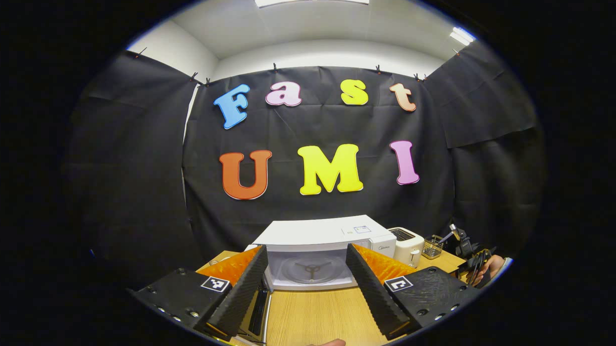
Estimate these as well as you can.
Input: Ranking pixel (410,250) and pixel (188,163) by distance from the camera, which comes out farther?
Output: pixel (188,163)
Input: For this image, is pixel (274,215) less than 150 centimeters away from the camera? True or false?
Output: True.
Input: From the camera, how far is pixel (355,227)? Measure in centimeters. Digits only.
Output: 46.4
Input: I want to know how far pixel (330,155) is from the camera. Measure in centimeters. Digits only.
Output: 82.1
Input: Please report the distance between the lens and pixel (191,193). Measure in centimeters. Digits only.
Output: 72.1
